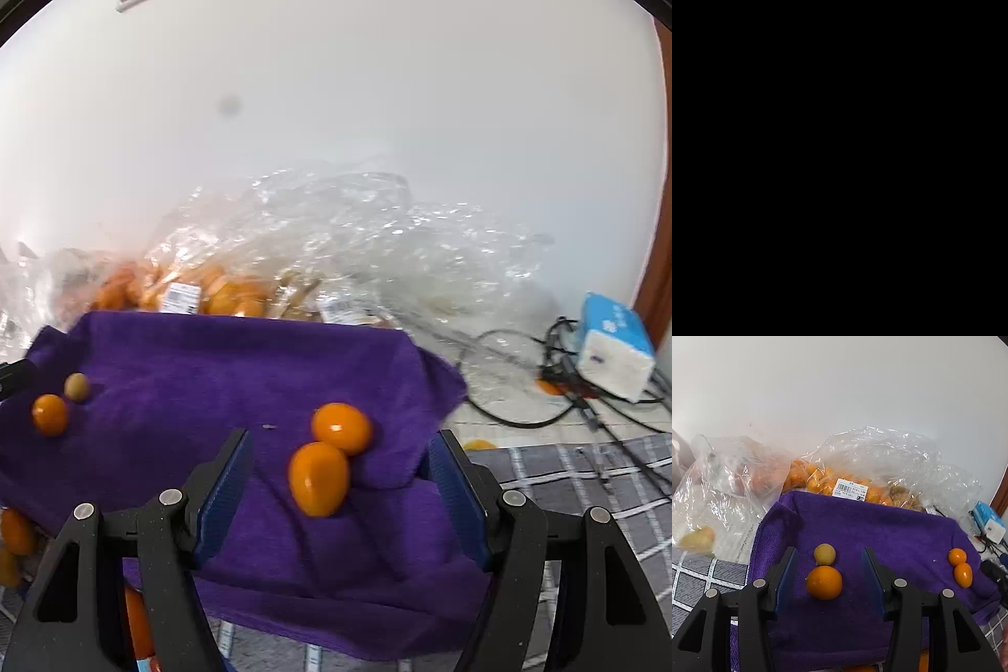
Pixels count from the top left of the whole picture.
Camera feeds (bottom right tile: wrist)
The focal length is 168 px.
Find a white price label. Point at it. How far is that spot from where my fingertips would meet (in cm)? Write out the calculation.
Where the fingertips would meet: at (829, 551), depth ≈ 13.1 cm
White price label: at (850, 490), depth ≈ 29.4 cm
Forward = object depth − fingertip depth = 29.4 − 13.1 = 16.3 cm
Right of the fingertips ≈ 3.7 cm
Down from the fingertips ≈ -6.6 cm
Distance = √(forward² + right² + down²) = √(16.3² + 3.7² + (-6.6)²) = 18.0 cm
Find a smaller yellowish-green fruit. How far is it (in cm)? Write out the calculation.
Position in the image: (824, 554)
Opposite edges: (813, 554), (836, 554)
Size in the image = 836 − 813 = 23 px
Real size ≈ 2.4 cm
Distance from the camera = focal length × real size ÷ size in the image = 168 × 2.4 ÷ 23 = 17.5 cm
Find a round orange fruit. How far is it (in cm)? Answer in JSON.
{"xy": [824, 582], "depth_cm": 13.8}
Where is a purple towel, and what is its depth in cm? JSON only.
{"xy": [887, 534], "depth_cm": 25.0}
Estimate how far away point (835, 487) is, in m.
0.296
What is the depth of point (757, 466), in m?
0.236
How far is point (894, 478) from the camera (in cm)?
33.7
